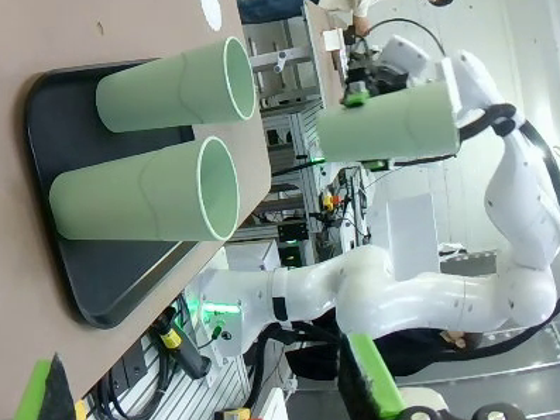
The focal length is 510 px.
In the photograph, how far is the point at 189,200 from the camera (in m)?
0.382

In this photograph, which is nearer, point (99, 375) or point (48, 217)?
point (48, 217)

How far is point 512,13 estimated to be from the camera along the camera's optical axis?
431.2cm

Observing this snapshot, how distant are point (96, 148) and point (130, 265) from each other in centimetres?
14.1

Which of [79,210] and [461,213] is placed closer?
[79,210]

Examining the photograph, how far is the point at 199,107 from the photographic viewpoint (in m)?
0.489

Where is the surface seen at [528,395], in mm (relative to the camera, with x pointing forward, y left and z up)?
(3642, -2038, -1500)

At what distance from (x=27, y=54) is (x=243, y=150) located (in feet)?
2.135

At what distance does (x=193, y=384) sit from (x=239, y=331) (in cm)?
14.3

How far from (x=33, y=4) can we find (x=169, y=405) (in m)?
0.746

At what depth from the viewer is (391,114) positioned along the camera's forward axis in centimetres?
58.2

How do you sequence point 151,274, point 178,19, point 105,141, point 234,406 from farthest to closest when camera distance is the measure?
point 234,406 → point 178,19 → point 151,274 → point 105,141

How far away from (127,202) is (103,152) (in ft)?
0.503

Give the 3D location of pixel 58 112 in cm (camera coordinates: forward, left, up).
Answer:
(45.2, 21.1, 9.3)

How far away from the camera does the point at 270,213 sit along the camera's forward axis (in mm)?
2376

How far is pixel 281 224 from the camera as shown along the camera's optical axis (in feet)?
7.379

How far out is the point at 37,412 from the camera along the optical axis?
9.9 centimetres

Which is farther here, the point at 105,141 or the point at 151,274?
the point at 151,274

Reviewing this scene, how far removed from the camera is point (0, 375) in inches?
13.80

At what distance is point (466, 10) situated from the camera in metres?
4.280

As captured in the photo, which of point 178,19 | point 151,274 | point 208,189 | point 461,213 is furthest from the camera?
point 461,213

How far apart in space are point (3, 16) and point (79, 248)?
0.765 feet

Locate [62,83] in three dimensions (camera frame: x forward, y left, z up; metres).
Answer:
(0.457, 0.211, 0.123)
